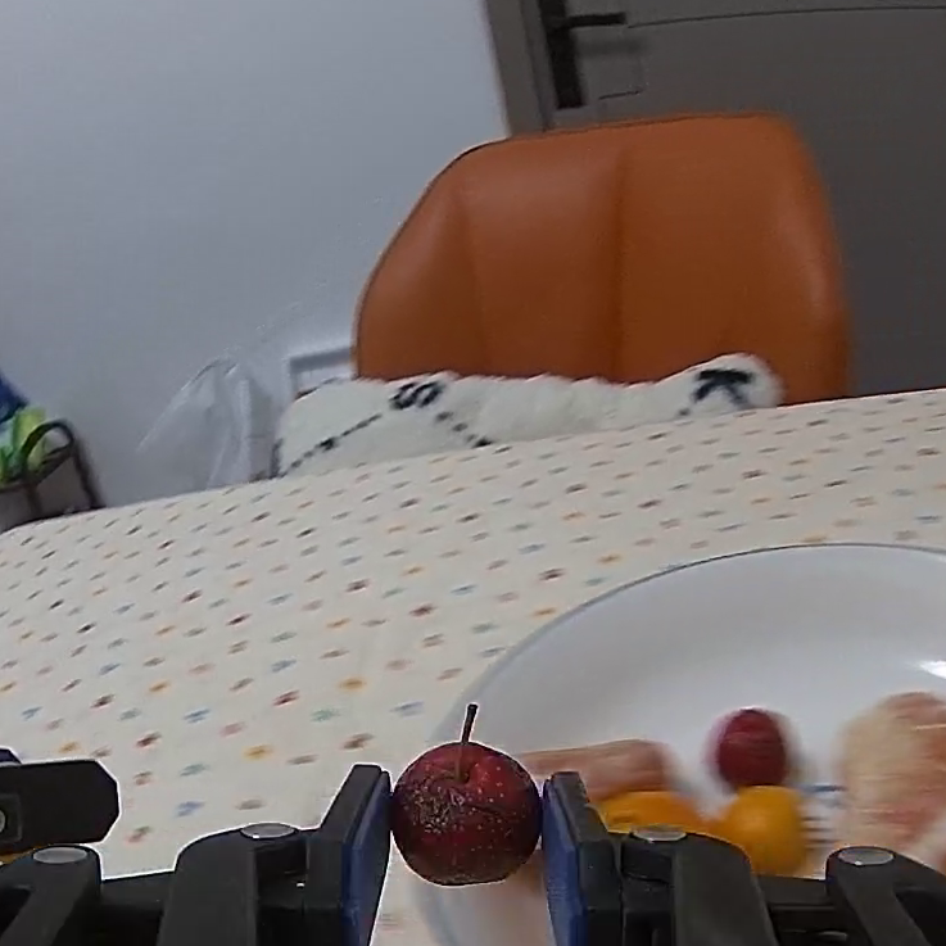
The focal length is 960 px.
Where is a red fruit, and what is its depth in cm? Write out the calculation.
Pixel: (754, 754)
Endpoints: (713, 751), (790, 744)
Size in the image = sqrt((790 - 713)^2 + (751 - 744)^2) = 77 px
Actual size ≈ 2.1 cm
Distance from the camera = focal length * actual size / size in the image = 960 * 2.1 / 77 = 26.2 cm
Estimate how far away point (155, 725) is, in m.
0.36
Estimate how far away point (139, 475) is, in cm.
195.5
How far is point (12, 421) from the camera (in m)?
1.81
